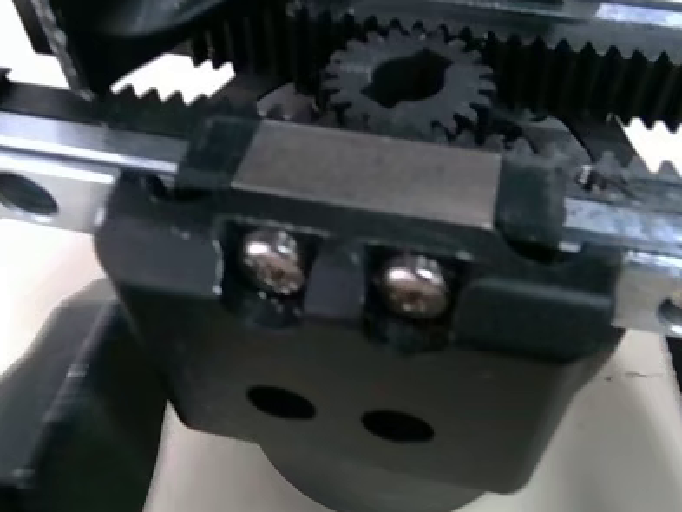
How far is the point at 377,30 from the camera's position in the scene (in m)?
0.08

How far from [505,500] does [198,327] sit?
0.06 meters

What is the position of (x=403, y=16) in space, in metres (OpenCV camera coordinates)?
(0.007, -0.026, 0.075)

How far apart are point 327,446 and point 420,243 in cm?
2.8

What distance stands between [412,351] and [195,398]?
2.4cm

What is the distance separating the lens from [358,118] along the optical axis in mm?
66

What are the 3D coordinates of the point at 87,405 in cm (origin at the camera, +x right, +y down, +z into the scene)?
(-2.5, 1.5, 6.9)

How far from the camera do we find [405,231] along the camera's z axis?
0.180ft

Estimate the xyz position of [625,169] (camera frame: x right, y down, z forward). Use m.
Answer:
(0.026, -0.008, 0.062)

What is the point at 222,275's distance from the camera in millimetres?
58

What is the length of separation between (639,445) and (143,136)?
0.08 m

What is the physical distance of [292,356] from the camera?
0.202 ft

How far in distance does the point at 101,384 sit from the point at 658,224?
0.06m

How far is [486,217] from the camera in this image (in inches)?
2.19

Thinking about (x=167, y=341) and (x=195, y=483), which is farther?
(x=195, y=483)

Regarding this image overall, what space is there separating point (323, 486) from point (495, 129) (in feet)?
0.17

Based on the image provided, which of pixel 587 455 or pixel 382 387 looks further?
pixel 587 455

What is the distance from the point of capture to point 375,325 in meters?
0.06

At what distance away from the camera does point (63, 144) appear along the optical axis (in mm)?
64

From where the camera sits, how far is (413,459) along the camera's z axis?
0.07 m

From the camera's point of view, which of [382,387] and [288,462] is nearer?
[382,387]
